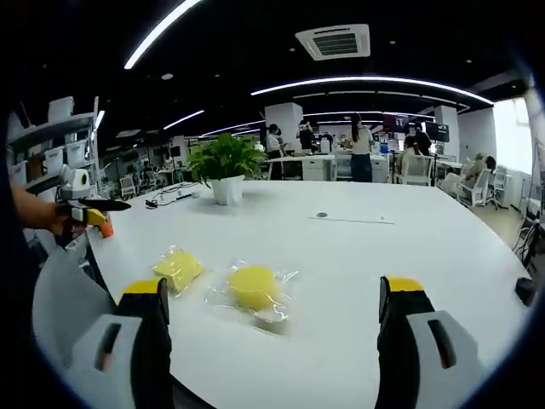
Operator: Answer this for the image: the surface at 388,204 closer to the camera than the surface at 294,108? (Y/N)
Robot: Y
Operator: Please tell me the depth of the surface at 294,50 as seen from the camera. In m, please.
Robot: 2.28
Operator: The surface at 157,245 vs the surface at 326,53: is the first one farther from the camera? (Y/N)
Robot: N
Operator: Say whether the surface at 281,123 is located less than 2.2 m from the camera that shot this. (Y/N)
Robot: N
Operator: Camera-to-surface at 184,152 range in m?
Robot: 5.38
